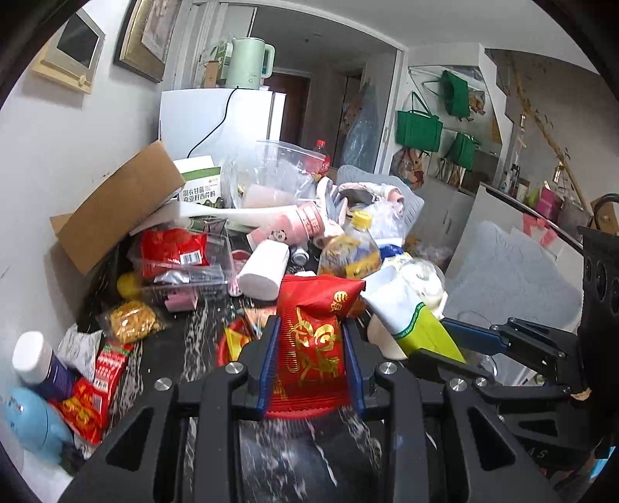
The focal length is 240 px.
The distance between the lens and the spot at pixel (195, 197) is 57.0 centimeters.
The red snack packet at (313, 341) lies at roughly 10.3 centimeters from the camera.
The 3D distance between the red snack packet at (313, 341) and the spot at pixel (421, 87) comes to 234.2 centimeters.
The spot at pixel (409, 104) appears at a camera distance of 156.3 centimeters.
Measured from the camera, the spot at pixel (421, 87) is 151.0 centimeters away.
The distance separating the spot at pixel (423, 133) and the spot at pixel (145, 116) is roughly 193.3 centimeters.
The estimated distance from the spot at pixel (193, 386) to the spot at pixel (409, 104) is 223.1 centimeters.
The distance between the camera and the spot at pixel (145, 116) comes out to 64.8 centimeters.
